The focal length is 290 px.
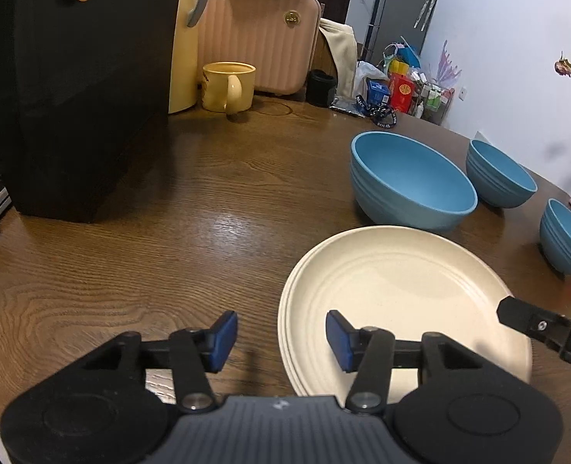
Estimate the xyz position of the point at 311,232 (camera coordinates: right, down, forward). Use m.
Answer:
(0.027, 0.000, 0.289)

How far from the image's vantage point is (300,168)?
372 millimetres

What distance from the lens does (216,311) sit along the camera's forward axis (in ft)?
0.695

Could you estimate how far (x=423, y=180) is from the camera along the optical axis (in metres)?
0.325

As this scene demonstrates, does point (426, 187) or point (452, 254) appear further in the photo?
point (426, 187)

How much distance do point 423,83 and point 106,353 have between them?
227.5cm

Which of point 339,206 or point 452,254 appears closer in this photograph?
point 452,254

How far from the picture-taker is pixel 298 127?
18.56 inches

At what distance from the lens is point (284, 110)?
1.715 ft

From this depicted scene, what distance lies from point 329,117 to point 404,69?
238.1 cm

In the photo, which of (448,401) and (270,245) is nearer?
(448,401)

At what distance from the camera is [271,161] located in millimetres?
374

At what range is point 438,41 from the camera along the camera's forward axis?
1.977m

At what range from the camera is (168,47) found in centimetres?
32.9

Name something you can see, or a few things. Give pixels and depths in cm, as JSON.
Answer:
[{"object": "wooden table", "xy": [168, 236], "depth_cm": 25.8}]

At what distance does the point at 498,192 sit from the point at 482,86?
1581 millimetres

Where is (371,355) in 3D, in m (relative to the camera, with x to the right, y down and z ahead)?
(0.027, 0.038, 0.080)

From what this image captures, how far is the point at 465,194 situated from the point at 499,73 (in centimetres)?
161.1
